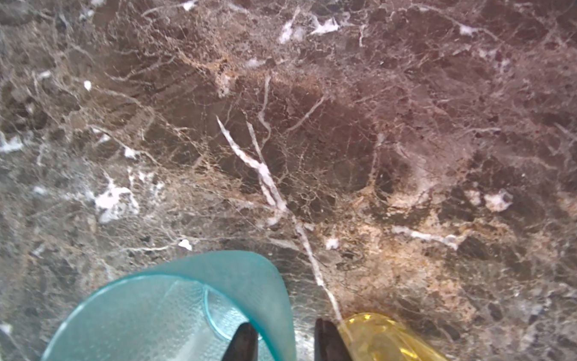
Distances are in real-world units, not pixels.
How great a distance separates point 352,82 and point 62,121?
217 millimetres

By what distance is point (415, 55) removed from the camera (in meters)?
0.200

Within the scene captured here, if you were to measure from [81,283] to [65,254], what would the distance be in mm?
23

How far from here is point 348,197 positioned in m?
0.196

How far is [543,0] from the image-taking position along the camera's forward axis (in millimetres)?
197

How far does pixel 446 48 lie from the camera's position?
199 millimetres

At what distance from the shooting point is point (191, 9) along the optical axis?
21.2 cm

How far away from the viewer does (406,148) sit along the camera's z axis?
196 millimetres

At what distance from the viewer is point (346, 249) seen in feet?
0.637

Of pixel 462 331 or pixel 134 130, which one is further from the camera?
pixel 134 130

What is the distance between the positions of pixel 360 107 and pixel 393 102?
0.022 m

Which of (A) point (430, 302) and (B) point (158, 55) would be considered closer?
(A) point (430, 302)

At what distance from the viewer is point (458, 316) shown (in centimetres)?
18.7

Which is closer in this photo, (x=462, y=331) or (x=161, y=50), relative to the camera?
(x=462, y=331)

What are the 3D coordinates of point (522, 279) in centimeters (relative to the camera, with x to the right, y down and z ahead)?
(14.7, 5.8, 18.6)

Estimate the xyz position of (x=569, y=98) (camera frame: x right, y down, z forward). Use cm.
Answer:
(18.5, -5.1, 19.1)

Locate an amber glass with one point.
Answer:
(387,356)

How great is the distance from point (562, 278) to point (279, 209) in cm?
18.2
